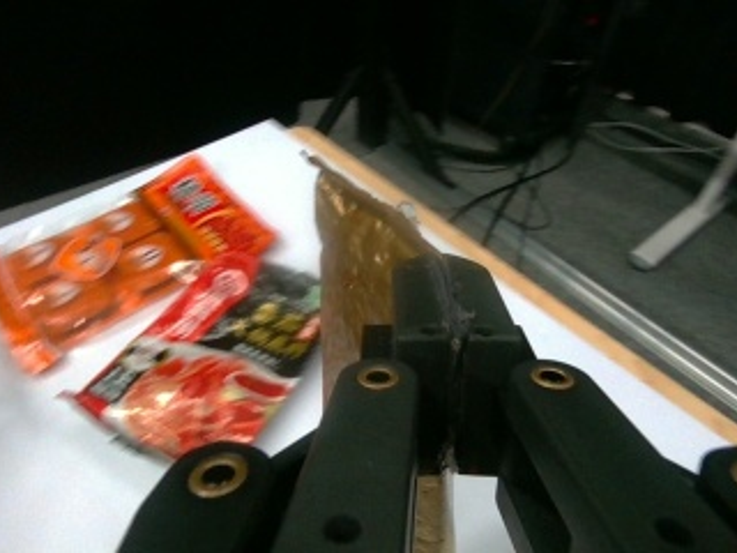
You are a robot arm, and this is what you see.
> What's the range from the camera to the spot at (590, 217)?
~5.1 ft
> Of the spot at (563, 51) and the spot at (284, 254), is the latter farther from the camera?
No
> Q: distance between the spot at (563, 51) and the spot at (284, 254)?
~4.9 ft
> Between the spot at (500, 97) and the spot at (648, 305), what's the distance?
~2.5 ft
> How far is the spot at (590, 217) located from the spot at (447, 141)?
~1.8 ft
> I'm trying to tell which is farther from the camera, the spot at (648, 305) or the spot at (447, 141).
The spot at (447, 141)
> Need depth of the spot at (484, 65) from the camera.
~5.0 ft
